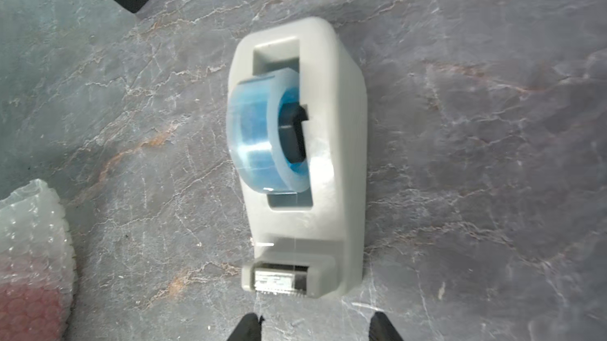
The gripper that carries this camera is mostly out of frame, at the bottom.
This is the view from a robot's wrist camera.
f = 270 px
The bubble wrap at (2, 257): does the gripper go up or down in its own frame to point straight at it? It's down in the gripper's frame.
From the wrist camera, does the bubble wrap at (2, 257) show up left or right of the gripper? Going by the photo, left.
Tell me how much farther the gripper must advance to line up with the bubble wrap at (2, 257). Roughly 6.5 centimetres ahead of the tips.
